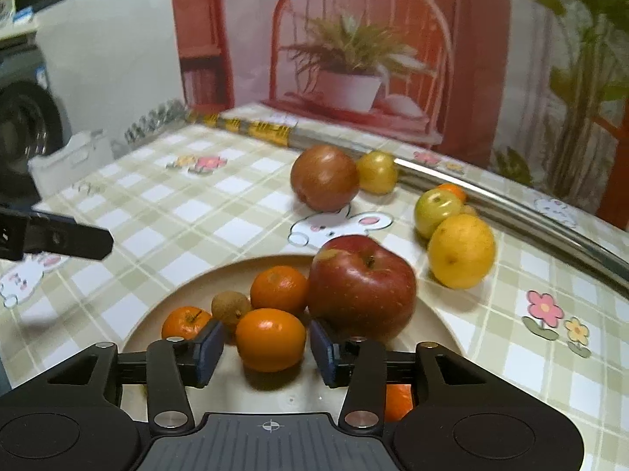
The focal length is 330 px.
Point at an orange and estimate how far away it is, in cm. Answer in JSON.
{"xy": [271, 338], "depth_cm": 16.0}
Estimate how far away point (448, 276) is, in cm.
20.7
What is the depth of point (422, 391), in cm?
7.0
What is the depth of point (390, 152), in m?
0.425
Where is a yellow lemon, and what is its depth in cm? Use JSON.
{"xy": [461, 249], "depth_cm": 19.7}
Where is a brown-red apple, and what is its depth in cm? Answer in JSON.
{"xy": [362, 287], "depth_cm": 15.5}
